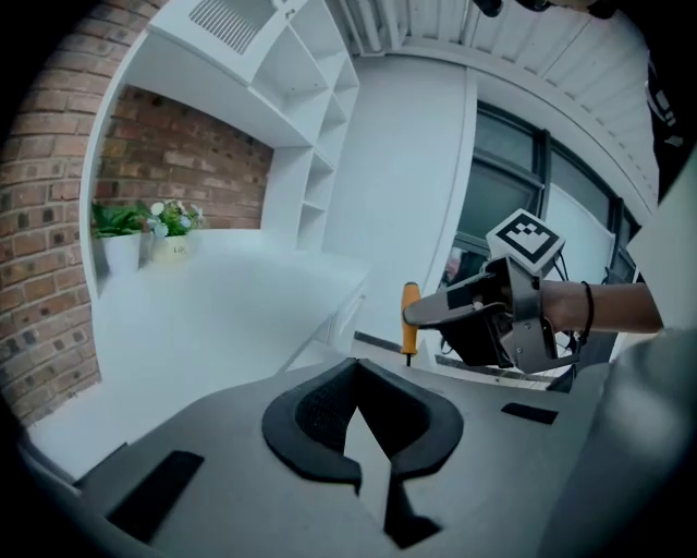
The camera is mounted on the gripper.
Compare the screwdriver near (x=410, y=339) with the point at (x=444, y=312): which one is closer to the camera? The point at (x=444, y=312).
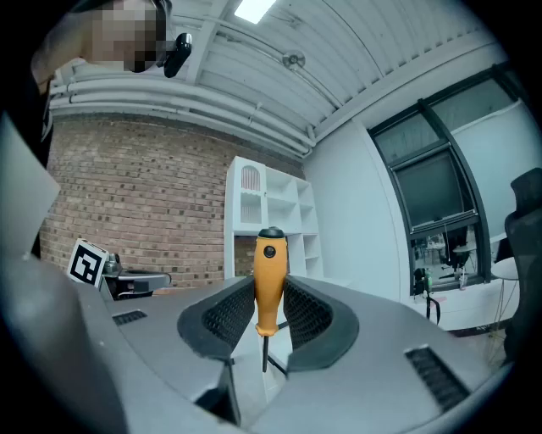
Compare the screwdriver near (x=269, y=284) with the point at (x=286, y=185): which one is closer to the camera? The screwdriver near (x=269, y=284).
